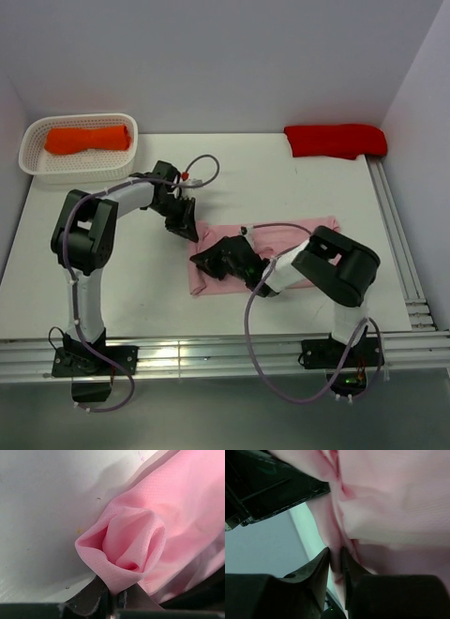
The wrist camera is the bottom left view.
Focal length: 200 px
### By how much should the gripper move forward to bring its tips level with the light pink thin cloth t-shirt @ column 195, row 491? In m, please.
0.051 metres.

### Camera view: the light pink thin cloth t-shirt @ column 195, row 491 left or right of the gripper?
Right.

